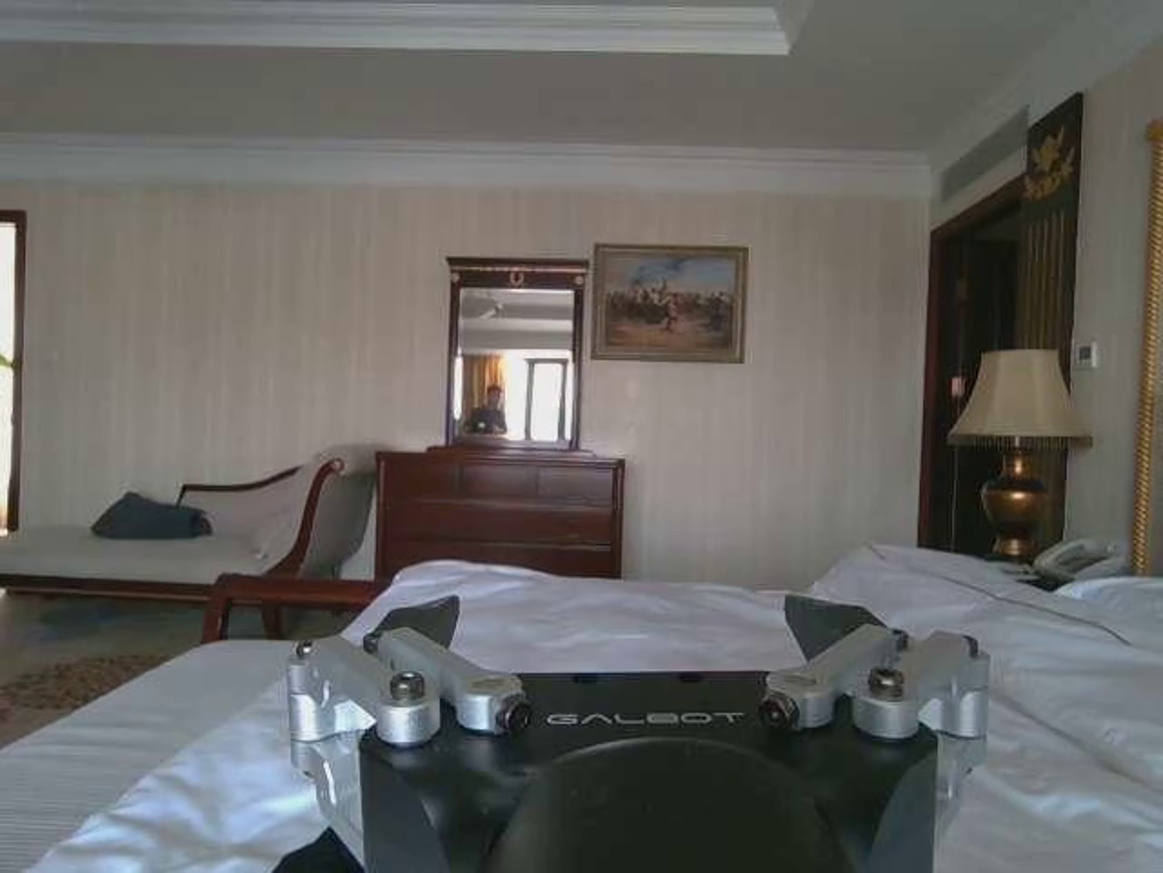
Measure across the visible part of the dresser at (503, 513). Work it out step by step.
Actual size ≈ 109.0 cm
Edge pixels: (378, 513), (620, 513)
Apparent size = 620 - 378 = 242 px
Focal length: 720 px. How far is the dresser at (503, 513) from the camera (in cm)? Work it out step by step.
Distance from the camera = focal length × actual size / apparent size = 720 × 109.0 / 242 = 324.3 cm
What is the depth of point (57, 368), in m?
3.721
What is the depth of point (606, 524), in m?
3.212
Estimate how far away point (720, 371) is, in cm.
363.4
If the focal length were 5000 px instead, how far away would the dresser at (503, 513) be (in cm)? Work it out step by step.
Distance from the camera = focal length × actual size / apparent size = 5000 × 109.0 / 242 = 2252.1 cm
